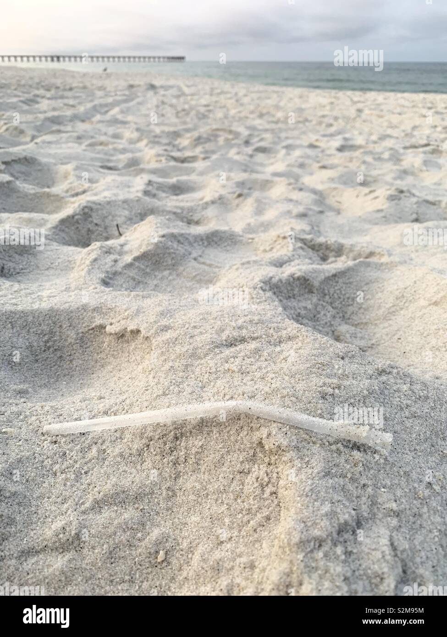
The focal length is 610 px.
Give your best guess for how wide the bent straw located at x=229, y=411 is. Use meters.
0.007 meters

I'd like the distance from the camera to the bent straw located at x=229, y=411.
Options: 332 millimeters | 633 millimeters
332 millimeters

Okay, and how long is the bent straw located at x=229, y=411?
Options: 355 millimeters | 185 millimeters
185 millimeters

